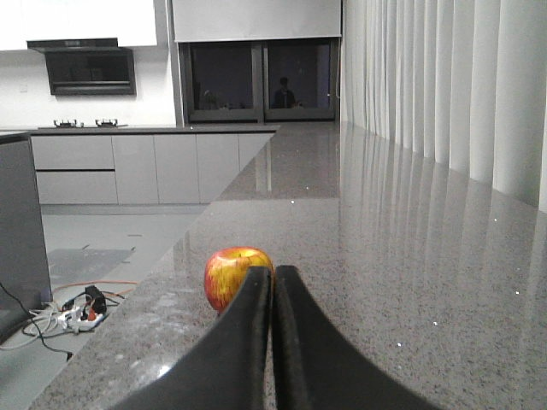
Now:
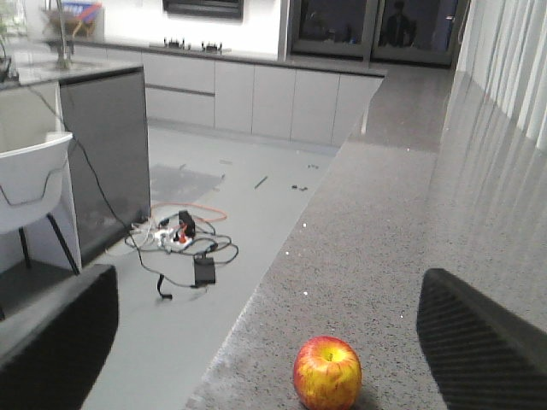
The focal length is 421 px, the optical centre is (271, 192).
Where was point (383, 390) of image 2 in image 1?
hidden
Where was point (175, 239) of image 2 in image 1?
[83, 318]
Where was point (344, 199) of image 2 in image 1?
[250, 195]
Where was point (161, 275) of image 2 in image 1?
[69, 353]
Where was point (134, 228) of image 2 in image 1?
[33, 315]
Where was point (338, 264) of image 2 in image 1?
[247, 231]
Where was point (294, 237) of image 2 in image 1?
[201, 221]
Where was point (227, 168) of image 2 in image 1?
[137, 241]
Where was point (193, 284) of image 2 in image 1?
hidden
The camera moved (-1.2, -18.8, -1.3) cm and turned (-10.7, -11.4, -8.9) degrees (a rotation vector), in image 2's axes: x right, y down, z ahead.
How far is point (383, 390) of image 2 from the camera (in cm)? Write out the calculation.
Same point in image 1: hidden, so can't triangulate
Estimated depth: about 48.6 cm
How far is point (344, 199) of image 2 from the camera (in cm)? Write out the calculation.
Same point in image 1: (250, 195)
Lens distortion: small
With the camera's turn undone = (250, 195) rotated by (10.7, 11.4, 8.9) degrees = (341, 118)
Disparity in y = 118 - 199 = -81 px
Pixels from centre = 118 - 192 = -74 px
Depth = (focal length * move down - pixels from centre * move ahead) / disparity = (421 * (-18.8) - (-74) * (-1.3)) / (-81) = (-7914.8 - 96.2) / (-81) = -8011 / (-81) = 98.9 cm
